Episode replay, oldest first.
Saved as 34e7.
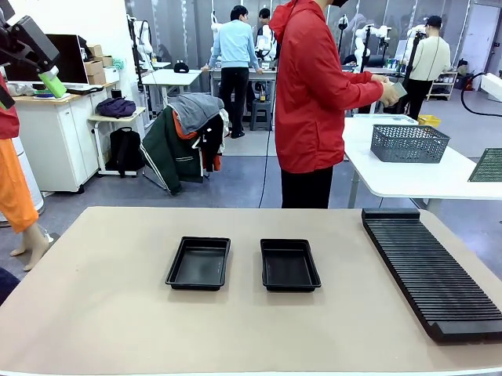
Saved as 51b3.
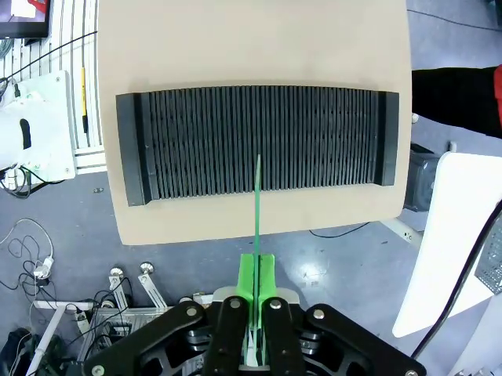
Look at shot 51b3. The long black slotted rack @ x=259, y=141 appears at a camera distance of 45.6 cm.
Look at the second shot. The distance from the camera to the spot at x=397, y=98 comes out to 44.3 cm.
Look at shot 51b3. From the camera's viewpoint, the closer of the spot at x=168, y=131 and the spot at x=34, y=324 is the spot at x=168, y=131.
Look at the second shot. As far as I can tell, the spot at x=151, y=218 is 48.6 cm from the camera.
